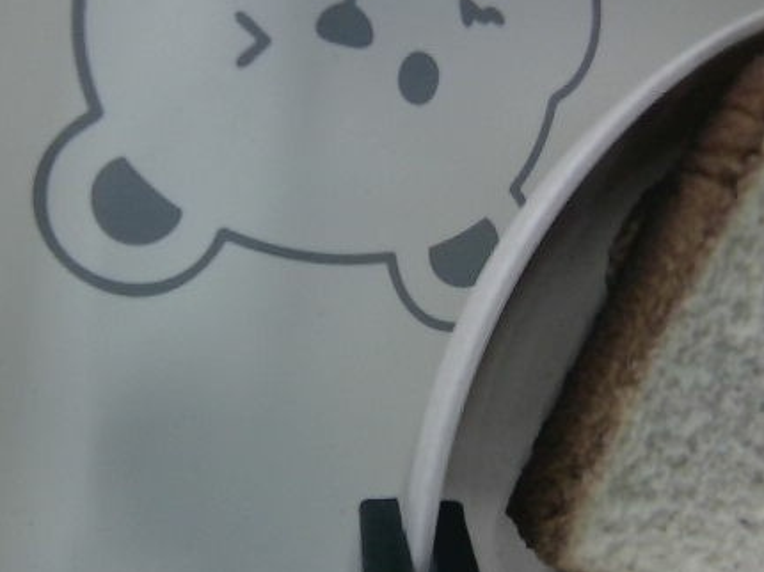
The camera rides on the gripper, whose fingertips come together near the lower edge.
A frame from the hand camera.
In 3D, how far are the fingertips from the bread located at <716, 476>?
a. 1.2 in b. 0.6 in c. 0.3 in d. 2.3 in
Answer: d.
